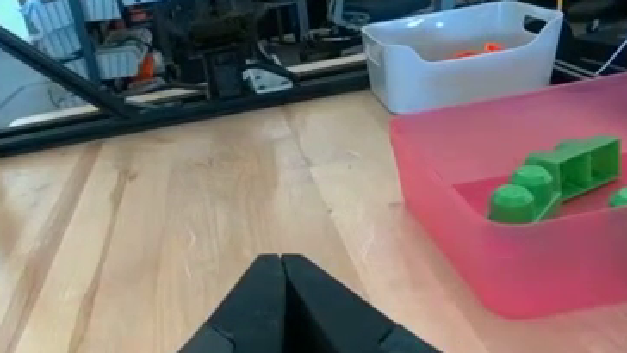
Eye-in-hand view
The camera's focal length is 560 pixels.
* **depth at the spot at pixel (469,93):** 61.3 centimetres
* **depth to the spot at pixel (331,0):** 339.0 centimetres
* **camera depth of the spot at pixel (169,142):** 64.4 centimetres
